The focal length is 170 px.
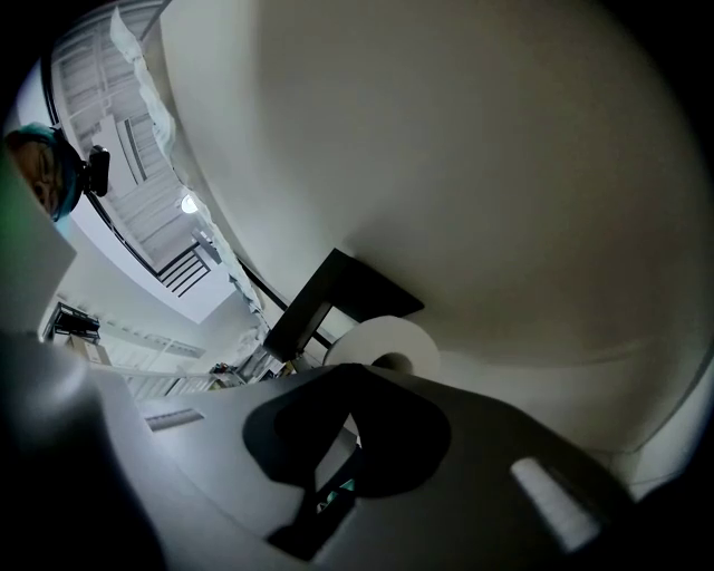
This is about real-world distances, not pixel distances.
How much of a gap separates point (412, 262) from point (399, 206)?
0.135ft

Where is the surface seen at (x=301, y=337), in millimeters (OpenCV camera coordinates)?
(-41, 45, 127)

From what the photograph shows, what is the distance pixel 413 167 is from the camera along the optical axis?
0.066 m

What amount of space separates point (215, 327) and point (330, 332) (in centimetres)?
278.1

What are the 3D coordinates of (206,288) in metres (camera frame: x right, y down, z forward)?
(-2.344, 0.110, 2.187)

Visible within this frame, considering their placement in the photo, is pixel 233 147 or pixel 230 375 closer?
pixel 233 147

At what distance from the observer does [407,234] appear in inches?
3.86

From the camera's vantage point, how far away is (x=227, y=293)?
2.247 metres

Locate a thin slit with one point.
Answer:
(329,474)

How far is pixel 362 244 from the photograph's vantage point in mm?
130

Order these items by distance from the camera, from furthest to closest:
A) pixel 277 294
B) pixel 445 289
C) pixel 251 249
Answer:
pixel 277 294
pixel 251 249
pixel 445 289

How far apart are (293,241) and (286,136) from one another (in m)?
0.129

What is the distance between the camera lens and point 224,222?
1.243 ft

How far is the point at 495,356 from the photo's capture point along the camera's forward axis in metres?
0.128

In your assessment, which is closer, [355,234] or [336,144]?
[336,144]

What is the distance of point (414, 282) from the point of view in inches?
4.99

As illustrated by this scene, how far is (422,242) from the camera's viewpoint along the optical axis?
96mm

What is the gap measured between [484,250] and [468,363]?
17.1 cm

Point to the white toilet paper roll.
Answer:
[384, 346]
